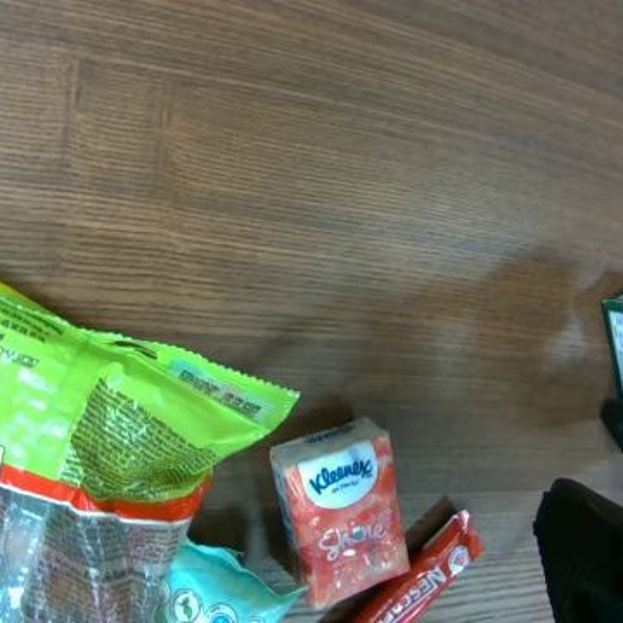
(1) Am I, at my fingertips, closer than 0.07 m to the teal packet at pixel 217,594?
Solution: no
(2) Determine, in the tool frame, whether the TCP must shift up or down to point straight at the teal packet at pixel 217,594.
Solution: down
